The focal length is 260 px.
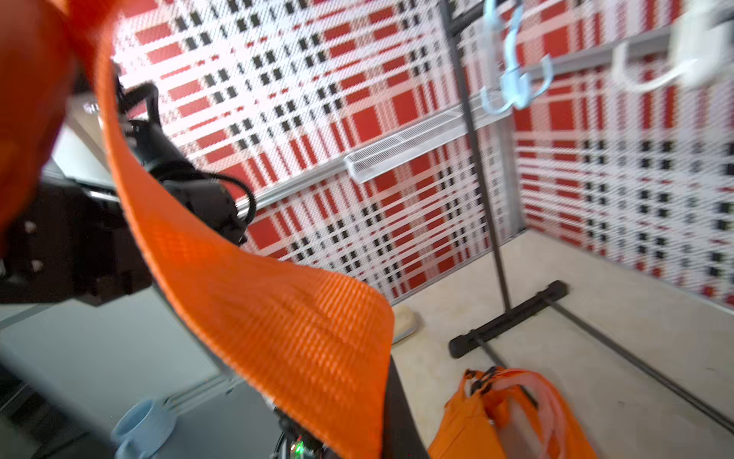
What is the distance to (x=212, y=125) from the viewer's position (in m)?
0.580

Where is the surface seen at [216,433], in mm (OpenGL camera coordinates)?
(-373, -471, -624)

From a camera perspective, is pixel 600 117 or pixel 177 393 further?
pixel 177 393

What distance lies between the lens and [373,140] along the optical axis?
0.693 meters

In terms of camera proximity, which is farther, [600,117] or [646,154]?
[600,117]

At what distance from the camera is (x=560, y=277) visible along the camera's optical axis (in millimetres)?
654

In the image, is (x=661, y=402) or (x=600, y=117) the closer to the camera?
(x=661, y=402)

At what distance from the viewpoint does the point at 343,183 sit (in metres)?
0.702

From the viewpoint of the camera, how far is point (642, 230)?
1.898ft

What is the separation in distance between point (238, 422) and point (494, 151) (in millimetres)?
998

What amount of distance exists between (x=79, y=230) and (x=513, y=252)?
893 mm

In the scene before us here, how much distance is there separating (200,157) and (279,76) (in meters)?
0.250

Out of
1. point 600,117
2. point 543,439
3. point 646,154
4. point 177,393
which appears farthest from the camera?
point 177,393

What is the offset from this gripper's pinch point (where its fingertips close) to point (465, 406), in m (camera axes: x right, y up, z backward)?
(0.145, -0.206, -0.296)

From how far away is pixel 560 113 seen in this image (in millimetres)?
625

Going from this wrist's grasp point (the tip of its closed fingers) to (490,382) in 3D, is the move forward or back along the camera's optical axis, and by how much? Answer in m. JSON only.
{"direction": "forward", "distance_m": 0.341}

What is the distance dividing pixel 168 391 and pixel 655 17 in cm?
136.1

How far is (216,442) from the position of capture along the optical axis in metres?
0.606

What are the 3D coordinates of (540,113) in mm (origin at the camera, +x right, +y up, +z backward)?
(447, 274, -670)

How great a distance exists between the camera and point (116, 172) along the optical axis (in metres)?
0.078

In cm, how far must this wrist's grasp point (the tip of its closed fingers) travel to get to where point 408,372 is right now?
55.8

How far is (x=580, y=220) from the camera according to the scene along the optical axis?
704mm

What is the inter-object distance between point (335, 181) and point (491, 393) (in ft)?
1.796

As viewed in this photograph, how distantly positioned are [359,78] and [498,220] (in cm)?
63.5

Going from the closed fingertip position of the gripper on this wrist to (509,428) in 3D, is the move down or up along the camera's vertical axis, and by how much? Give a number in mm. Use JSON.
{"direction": "down", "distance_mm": 268}

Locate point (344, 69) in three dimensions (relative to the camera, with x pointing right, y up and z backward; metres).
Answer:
(-0.061, 0.353, -0.621)

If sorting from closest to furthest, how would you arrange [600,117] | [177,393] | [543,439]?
[543,439] < [600,117] < [177,393]
